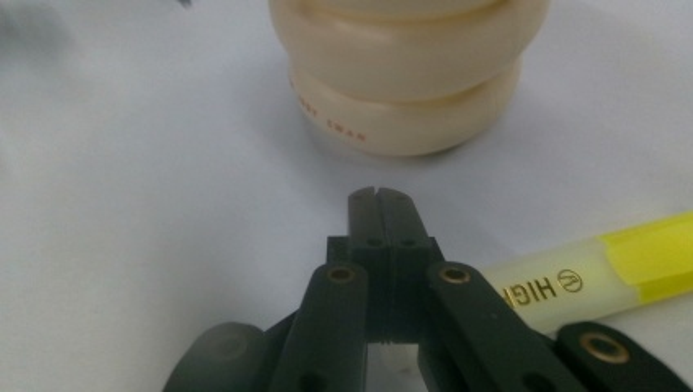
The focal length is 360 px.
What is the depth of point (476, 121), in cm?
13.8
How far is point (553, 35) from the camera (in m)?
0.185
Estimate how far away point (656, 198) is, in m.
0.136
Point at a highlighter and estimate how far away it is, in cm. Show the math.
Position in the image: (589, 283)
Opposite edges: (586, 240), (606, 314)
Apparent span = √((606 − 586)² + (314 − 240)²) = 77 px
Physical span ≈ 2.4 cm
Depth = focal length × physical span ÷ apparent span = 360 × 2.4 ÷ 77 = 11.2 cm
